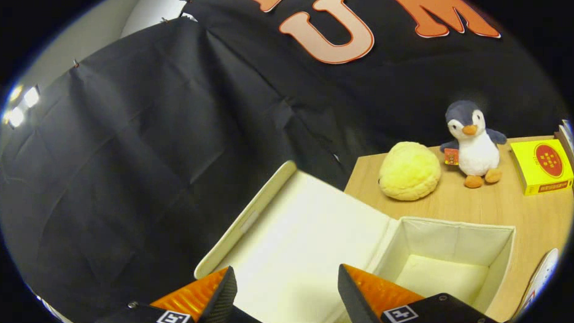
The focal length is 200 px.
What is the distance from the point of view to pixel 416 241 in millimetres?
268

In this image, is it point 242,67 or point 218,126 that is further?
point 242,67

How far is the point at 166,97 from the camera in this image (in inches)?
25.92

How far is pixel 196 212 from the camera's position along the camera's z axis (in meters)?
0.65

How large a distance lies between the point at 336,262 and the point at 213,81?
2.874ft

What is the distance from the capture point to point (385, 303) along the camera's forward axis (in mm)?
69

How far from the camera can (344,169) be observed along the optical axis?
100.9 centimetres

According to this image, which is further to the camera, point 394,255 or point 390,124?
point 390,124

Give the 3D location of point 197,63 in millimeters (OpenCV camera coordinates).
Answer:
(-393, -527, 752)

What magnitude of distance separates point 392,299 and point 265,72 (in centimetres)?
100.5

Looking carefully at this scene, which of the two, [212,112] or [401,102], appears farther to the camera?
[212,112]

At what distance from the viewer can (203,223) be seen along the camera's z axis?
2.167 feet

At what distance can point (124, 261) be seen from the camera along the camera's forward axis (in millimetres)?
433

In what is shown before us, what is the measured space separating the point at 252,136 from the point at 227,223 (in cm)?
42.9

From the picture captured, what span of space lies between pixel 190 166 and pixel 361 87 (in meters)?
0.72

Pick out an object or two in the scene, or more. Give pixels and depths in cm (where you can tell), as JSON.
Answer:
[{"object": "penguin plush toy", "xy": [471, 142]}, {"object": "wooden table", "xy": [498, 206]}, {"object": "yellow plush ball", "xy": [409, 171], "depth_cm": 40.1}, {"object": "yellow carton", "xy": [542, 166]}, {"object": "cream fabric storage box", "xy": [498, 265]}]

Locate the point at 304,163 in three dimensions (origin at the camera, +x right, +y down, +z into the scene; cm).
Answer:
(8.4, 1.0, 95.2)

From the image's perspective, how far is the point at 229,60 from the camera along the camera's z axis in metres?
0.83
